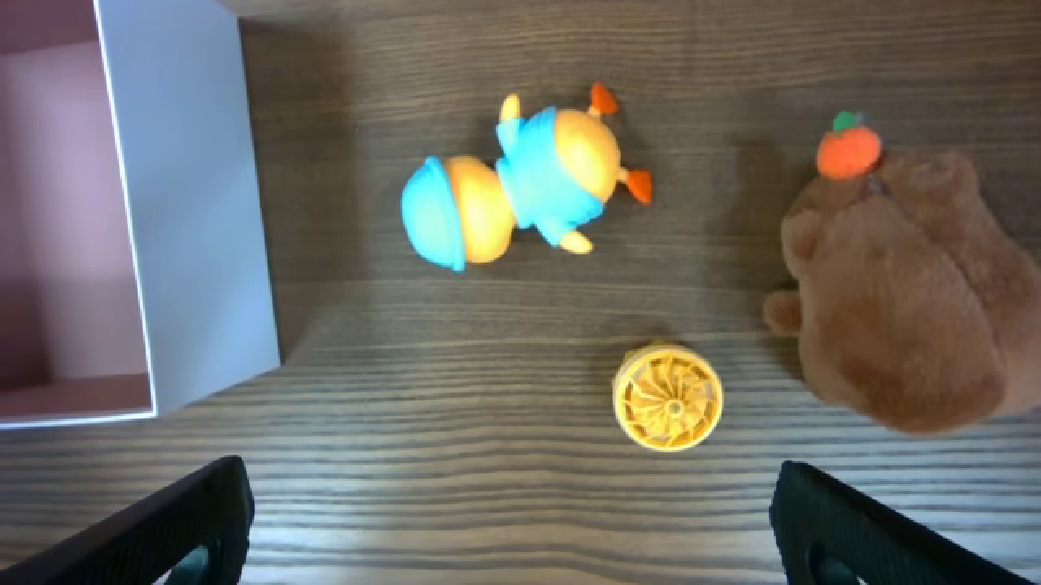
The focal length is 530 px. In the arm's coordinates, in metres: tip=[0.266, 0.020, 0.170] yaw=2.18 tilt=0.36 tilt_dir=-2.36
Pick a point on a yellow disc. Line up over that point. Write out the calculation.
Yellow disc: pixel (667, 381)
Spot straight below the gripper: (540, 332)
Error right in the picture ≈ 0.061 m
Error up in the picture ≈ -0.018 m
Picture right, in the arm's axes = (cos(yaw), sin(yaw)) = (cos(2.18), sin(2.18)) = (-0.572, 0.820)
Picture up, in the arm's axes = (-sin(yaw), cos(yaw)) = (-0.820, -0.572)
Move = error right × picture right + error up × picture up = 0.061 × (-0.572, 0.820) + (-0.018) × (-0.820, -0.572) = (-0.020, 0.060) m
New position = tip + move = (0.266, 0.020) + (-0.020, 0.060) = (0.246, 0.080) m
Length of the move = √((-0.020)² + 0.060²) = 0.063 m
Lined up to begin with (within 0.02 m)? 0.063 ≥ 0.02, so no
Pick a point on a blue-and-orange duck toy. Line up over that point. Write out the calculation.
Blue-and-orange duck toy: pixel (547, 187)
Spot straight below the gripper: (540, 332)
Error right in the picture ≈ 0.004 m
Error up in the picture ≈ 0.070 m
Picture right, in the arm's axes = (cos(yaw), sin(yaw)) = (cos(2.18), sin(2.18)) = (-0.572, 0.820)
Picture up, in the arm's axes = (-sin(yaw), cos(yaw)) = (-0.820, -0.572)
Move = error right × picture right + error up × picture up = 0.004 × (-0.572, 0.820) + 0.070 × (-0.820, -0.572) = (-0.060, -0.037) m
New position = tip + move = (0.266, 0.020) + (-0.060, -0.037) = (0.206, -0.017) m
Length of the move = √((-0.060)² + (-0.037)²) = 0.070 m
Lined up to begin with (within 0.02 m)? 0.070 ≥ 0.02, so no
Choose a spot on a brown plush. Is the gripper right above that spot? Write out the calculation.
Brown plush: pixel (913, 309)
Spot straight below the gripper: (540, 332)
Error right in the picture ≈ 0.132 m
Error up in the picture ≈ 0.023 m
Picture right, in the arm's axes = (cos(yaw), sin(yaw)) = (cos(2.18), sin(2.18)) = (-0.572, 0.820)
Picture up, in the arm's axes = (-sin(yaw), cos(yaw)) = (-0.820, -0.572)
Move = error right × picture right + error up × picture up = 0.132 × (-0.572, 0.820) + 0.023 × (-0.820, -0.572) = (-0.094, 0.095) m
New position = tip + move = (0.266, 0.020) + (-0.094, 0.095) = (0.172, 0.115) m
Length of the move = √((-0.094)² + 0.095²) = 0.134 m
Lined up (within 0.02 m)? 0.134 ≥ 0.02, so no
